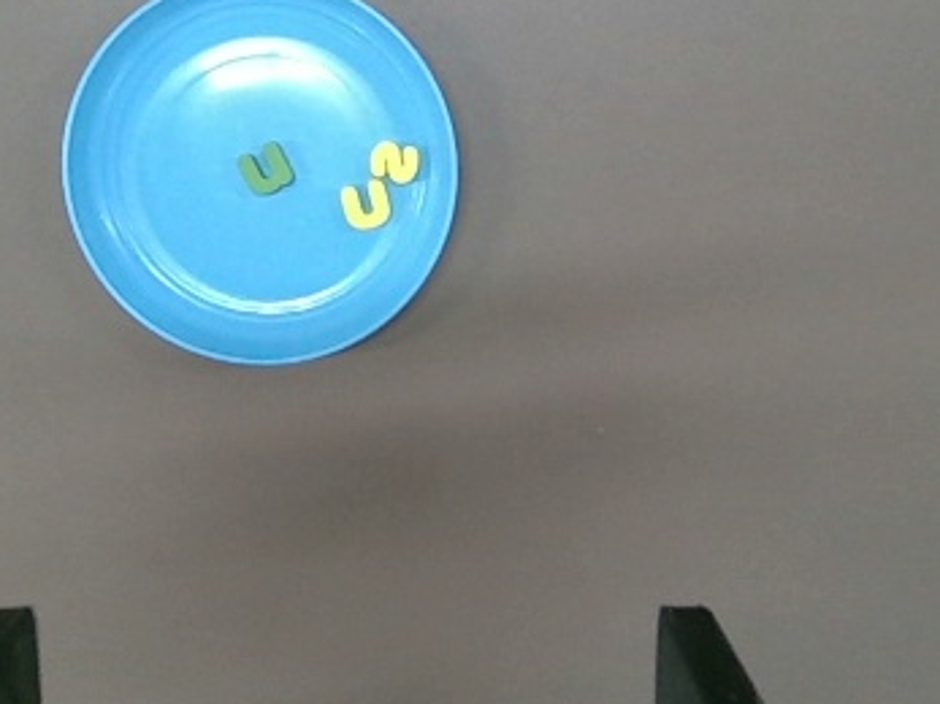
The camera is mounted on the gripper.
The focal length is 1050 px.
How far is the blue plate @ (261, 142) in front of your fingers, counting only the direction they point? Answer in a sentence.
The approach depth from the fingertips to the blue plate @ (261, 142) is about 385 millimetres.

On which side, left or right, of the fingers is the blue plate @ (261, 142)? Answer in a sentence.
Horizontally, the blue plate @ (261, 142) is offset from the gripper to the left.

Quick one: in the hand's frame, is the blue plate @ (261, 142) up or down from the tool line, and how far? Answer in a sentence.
The up/down offset of the blue plate @ (261, 142) from the tool axis, in gripper coordinates, is 76 millimetres up.

